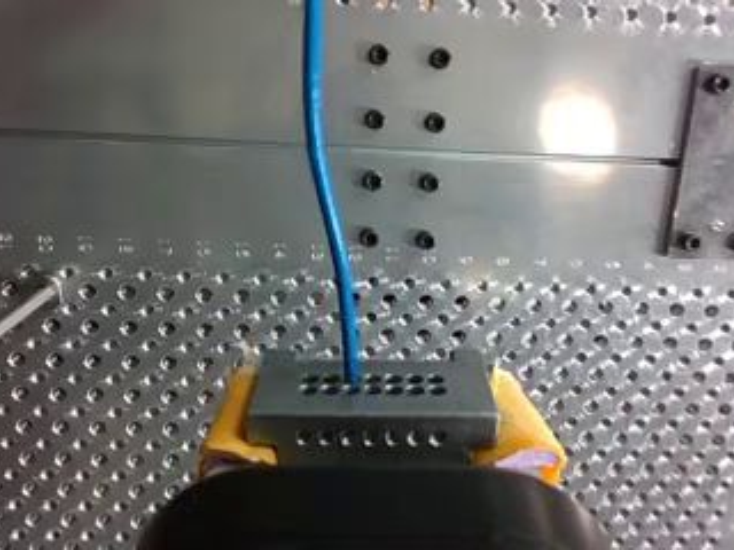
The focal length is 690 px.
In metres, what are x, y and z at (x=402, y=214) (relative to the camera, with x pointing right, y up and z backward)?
(0.019, 0.032, -0.363)

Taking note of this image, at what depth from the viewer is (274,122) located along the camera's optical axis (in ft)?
1.139

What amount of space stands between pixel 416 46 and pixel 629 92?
11.1 cm

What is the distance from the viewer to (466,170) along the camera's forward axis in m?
0.359

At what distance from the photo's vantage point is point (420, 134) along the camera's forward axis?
13.88 inches

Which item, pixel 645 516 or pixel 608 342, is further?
pixel 645 516

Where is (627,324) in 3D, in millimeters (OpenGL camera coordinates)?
(146, -28, -388)

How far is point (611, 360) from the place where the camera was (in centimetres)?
39.3

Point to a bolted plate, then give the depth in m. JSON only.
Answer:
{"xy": [723, 161], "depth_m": 0.361}

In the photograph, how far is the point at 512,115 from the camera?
1.159 ft

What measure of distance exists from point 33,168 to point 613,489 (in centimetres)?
37.0

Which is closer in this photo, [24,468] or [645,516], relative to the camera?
[24,468]

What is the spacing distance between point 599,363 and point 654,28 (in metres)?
0.178

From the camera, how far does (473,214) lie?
1.199 feet

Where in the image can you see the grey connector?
[372,402]

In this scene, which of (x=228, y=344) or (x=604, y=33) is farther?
(x=228, y=344)

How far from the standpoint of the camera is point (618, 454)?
0.409 m

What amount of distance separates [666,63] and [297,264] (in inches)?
8.38

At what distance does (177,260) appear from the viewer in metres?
0.363
